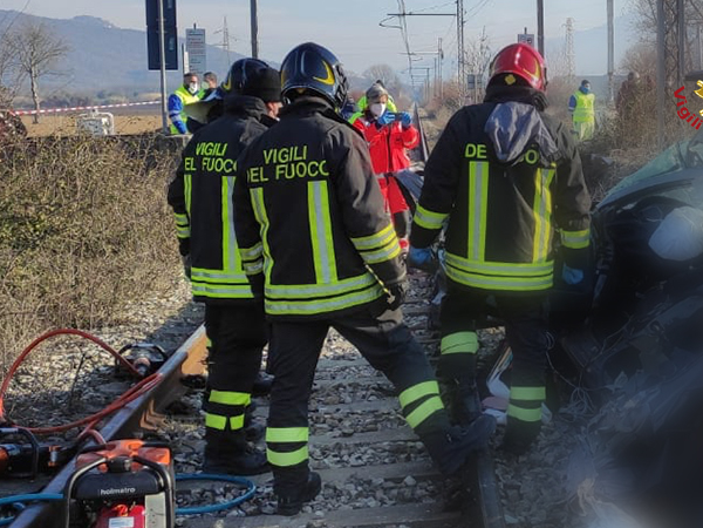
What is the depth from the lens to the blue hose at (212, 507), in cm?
481.2
